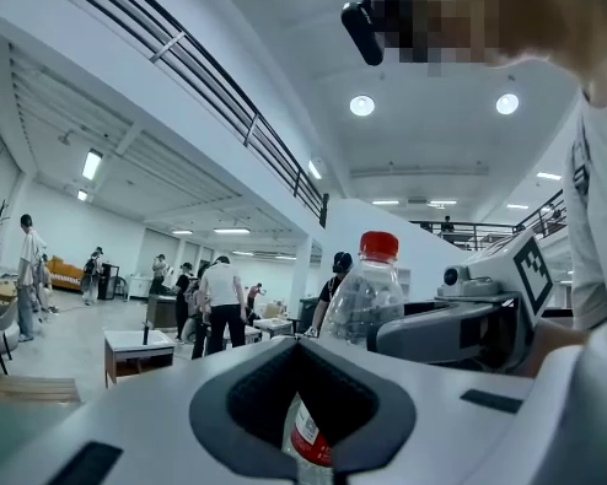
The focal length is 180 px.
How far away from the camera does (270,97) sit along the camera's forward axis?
2.97 metres

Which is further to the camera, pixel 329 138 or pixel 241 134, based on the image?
pixel 329 138

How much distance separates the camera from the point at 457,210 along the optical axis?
258.24 inches

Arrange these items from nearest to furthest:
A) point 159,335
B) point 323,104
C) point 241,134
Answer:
point 159,335, point 241,134, point 323,104

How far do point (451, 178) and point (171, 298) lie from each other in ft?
29.84

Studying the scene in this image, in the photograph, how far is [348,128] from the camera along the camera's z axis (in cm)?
470.6

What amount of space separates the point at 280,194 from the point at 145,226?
4893 mm

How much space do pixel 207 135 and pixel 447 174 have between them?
285.69 inches

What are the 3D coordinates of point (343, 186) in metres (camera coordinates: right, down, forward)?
(1.407, -1.988, 6.337)

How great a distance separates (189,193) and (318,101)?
12.120 ft

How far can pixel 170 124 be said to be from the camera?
4.142 ft

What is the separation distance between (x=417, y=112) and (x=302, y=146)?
307.0 cm

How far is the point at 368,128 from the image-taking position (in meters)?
4.62

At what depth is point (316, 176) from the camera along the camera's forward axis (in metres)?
5.90

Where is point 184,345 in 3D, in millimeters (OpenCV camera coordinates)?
(-2160, 1890, 2756)

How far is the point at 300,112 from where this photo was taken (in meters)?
3.67

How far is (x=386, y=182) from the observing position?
268.43 inches

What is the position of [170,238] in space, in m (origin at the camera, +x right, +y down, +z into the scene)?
(-4.430, -0.147, 5.358)

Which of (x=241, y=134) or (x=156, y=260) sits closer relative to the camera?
(x=241, y=134)

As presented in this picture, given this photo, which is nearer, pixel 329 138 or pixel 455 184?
pixel 329 138

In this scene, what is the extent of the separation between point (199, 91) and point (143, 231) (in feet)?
16.68

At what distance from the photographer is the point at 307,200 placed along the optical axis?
14.326 ft

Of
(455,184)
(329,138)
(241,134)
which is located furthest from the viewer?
(455,184)
